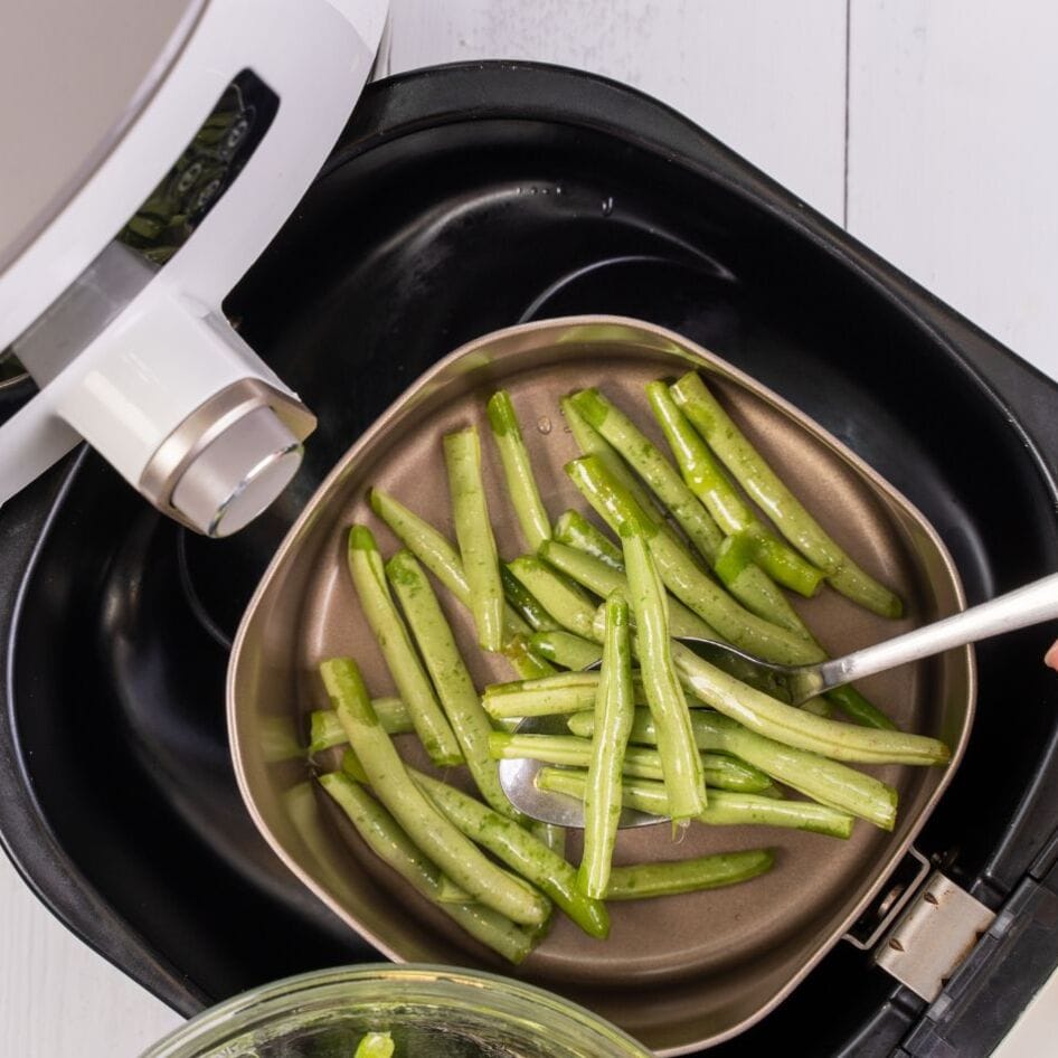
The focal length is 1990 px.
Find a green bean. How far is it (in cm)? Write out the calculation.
Position in the image: (776, 763)
Opposite edges: (573, 716), (895, 803)
Span in pixels = √((895 - 573)² + (803 - 716)²) = 334 px
True span ≈ 8.9 cm
Depth = focal length · true span / span in pixels = 1990 · 8.9 / 334 = 53.0 cm
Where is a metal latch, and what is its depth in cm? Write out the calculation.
Position in the image: (933, 936)
Opposite edges: (900, 981), (965, 890)
Span in pixels = √((965 - 900)² + (981 - 890)²) = 112 px
True span ≈ 2.9 cm
Depth = focal length · true span / span in pixels = 1990 · 2.9 / 112 = 51.5 cm
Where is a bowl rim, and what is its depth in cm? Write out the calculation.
Position in the image: (377, 972)
Opposite edges: (140, 1057), (641, 1044)
Span in pixels = √((641 - 140)² + (1057 - 1044)²) = 501 px
True span ≈ 12.6 cm
Depth = focal length · true span / span in pixels = 1990 · 12.6 / 501 = 50.0 cm
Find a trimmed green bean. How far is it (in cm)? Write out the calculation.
Position in the image: (717, 808)
Opposite edges: (536, 781), (851, 825)
Span in pixels = √((851 - 536)² + (825 - 781)²) = 318 px
True span ≈ 8.6 cm
Depth = focal length · true span / span in pixels = 1990 · 8.6 / 318 = 53.8 cm
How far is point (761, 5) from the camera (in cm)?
61.4
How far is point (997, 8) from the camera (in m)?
0.610
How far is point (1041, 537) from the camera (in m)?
0.543
